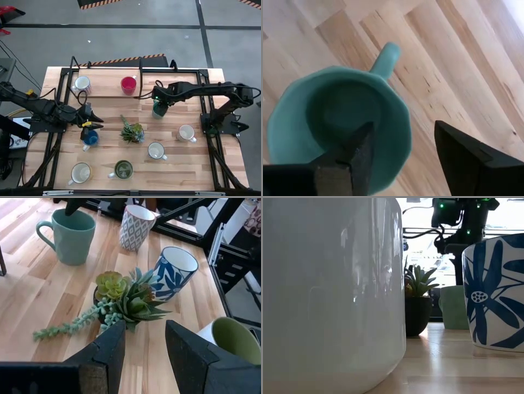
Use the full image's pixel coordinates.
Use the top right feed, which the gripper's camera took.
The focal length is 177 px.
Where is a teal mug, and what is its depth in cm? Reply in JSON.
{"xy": [337, 120], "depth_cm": 19.2}
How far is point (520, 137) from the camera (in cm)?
23.9
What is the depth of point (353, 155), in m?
0.063
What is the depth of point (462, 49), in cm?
21.6
